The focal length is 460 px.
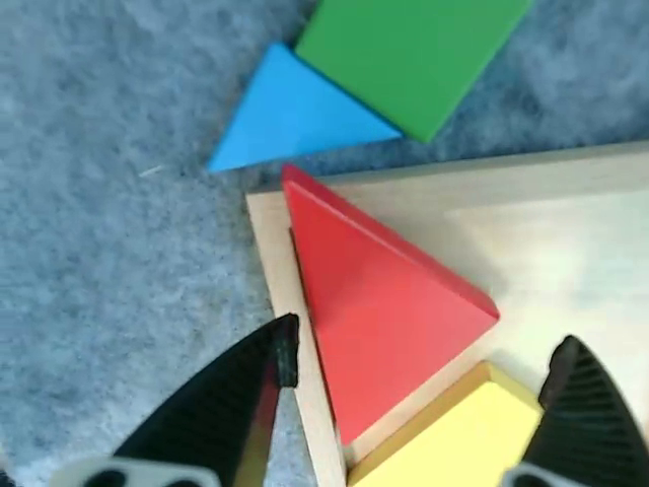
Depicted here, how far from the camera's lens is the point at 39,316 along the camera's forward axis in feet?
0.49

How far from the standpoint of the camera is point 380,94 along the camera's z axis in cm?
9.6

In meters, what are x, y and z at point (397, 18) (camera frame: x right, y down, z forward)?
(0.012, -0.044, 0.090)

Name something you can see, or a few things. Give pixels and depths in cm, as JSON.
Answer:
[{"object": "wooden tray", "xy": [274, 265], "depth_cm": 12.1}, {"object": "red triangle", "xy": [376, 303], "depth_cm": 11.8}]

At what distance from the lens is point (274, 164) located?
0.12 metres

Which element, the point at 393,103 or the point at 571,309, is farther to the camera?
the point at 571,309

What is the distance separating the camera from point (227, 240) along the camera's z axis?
0.13 metres

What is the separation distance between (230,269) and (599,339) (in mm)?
107

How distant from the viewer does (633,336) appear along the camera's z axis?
0.13 meters

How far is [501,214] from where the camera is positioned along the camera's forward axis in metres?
0.12

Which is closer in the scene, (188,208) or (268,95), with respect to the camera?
(268,95)

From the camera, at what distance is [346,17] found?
9.1cm

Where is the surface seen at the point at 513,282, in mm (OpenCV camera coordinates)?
(48, 10, 124)

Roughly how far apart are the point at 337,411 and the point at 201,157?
0.273 feet

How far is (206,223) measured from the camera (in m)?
0.13

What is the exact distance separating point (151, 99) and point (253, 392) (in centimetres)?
7.4

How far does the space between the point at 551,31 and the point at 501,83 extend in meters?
0.01
